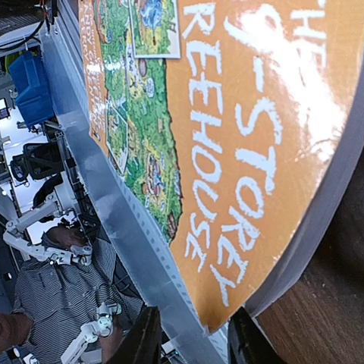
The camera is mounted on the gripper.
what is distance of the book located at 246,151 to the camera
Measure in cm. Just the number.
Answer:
6.7
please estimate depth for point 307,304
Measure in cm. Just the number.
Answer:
10.5
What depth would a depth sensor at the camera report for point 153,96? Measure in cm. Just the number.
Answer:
10.4
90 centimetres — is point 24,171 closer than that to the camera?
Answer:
No
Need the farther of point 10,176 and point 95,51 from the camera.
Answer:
point 10,176
